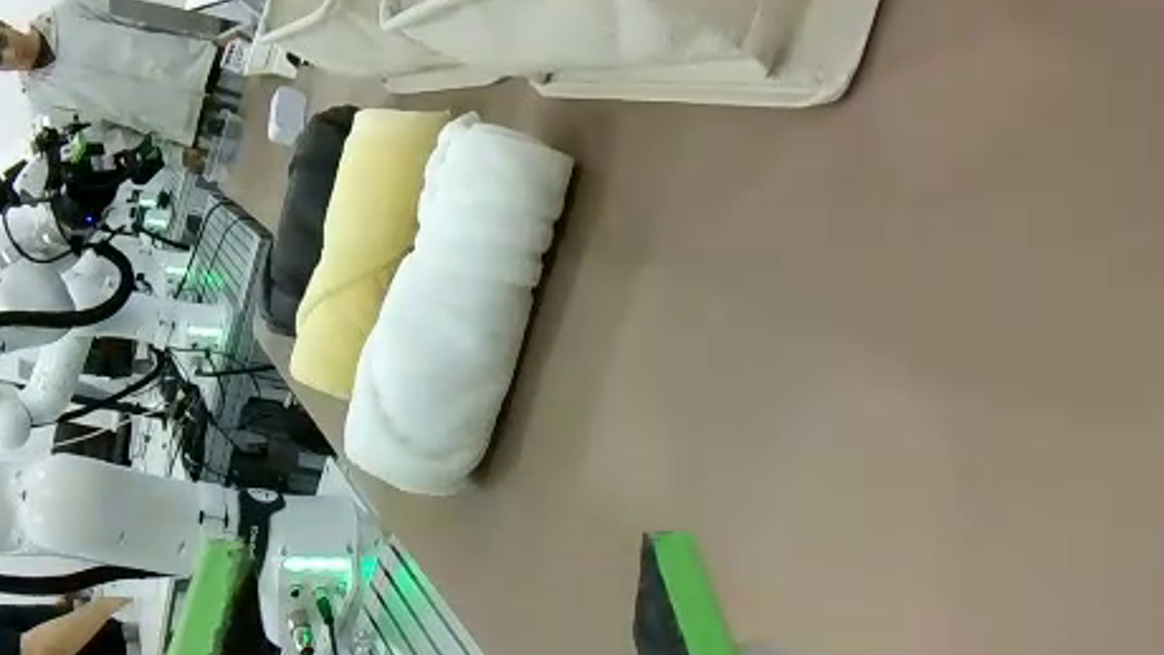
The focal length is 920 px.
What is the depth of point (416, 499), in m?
0.617
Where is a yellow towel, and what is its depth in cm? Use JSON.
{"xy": [390, 145], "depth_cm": 64.2}
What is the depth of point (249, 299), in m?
2.026
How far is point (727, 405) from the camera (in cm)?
36.7
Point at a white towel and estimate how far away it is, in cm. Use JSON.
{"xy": [436, 373], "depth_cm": 49.5}
